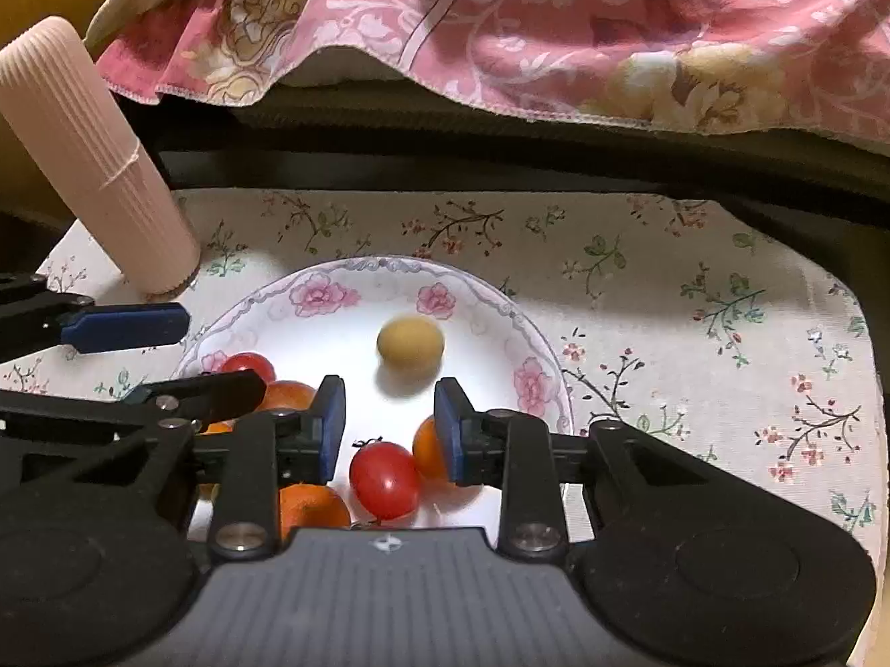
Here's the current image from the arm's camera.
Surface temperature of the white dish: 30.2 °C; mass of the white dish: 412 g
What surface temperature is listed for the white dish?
30.2 °C
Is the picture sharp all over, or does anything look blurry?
mostly sharp, slightly soft in places
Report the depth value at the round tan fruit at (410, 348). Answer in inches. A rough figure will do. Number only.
8
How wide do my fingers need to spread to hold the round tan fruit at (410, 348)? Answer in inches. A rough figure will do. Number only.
1
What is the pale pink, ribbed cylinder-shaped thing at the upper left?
possibly a closed tube or bottle
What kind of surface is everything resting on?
It rests on a pale cloth printed with small flowers and sprigs.
